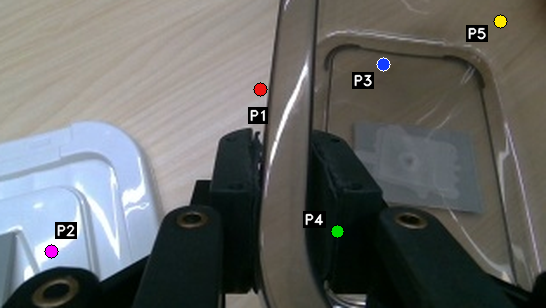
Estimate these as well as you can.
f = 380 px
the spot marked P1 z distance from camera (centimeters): 24.7
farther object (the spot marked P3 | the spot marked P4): spot marked P3
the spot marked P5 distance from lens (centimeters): 28.6
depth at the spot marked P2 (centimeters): 18.7
